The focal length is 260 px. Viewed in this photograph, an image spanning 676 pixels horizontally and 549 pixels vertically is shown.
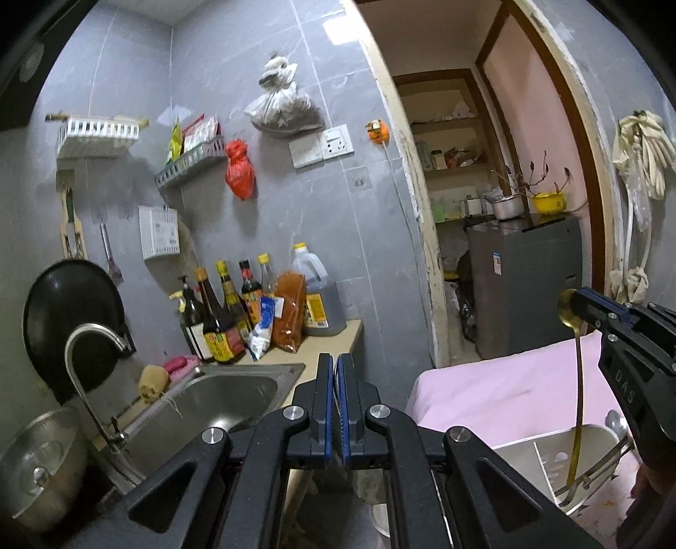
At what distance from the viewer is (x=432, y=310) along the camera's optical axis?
708 mm

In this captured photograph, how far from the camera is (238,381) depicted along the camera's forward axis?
59.9 centimetres

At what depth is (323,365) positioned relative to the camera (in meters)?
0.11

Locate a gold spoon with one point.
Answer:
[579, 379]

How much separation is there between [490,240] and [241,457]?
50.12 inches

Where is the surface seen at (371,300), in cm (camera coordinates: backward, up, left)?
(-73.7, -1.9, -10.5)

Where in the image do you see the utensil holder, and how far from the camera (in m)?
(523, 460), 0.128 m

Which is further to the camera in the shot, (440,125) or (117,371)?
(440,125)

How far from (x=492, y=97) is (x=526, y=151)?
52.3 centimetres

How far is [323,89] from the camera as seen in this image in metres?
0.57

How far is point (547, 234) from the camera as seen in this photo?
2.748 ft

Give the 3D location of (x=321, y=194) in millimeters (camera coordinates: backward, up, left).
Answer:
(-677, 274, 35)

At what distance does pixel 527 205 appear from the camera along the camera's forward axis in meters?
1.06

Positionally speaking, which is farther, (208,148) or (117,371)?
(208,148)

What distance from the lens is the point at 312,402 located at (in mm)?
86

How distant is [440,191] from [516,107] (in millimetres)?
918

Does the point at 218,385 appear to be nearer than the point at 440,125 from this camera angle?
Yes

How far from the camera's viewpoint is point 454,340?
5.297ft

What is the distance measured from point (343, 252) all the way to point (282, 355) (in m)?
0.32

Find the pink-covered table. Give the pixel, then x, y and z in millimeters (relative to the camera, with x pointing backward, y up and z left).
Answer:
[498,392], at (-314, -147, -246)
